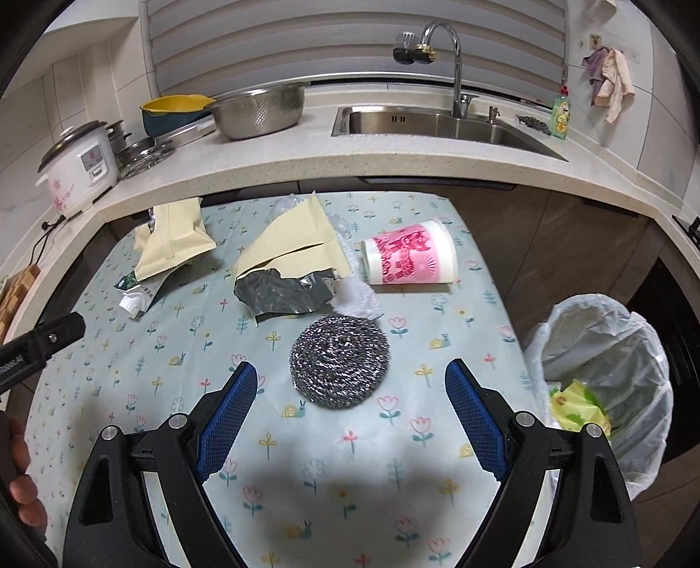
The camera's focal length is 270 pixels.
**Question:** Longest side of the pink-and-white cup — how long?
1) 5.8 inches 2) 2.1 inches 3) 3.5 inches 4) 9.8 inches
**Answer:** 3

**Question:** What is the depth value of the torn beige pouch seen at (178, 237)?
1) 17.9 inches 2) 29.8 inches 3) 6.4 inches 4) 10.7 inches
**Answer:** 4

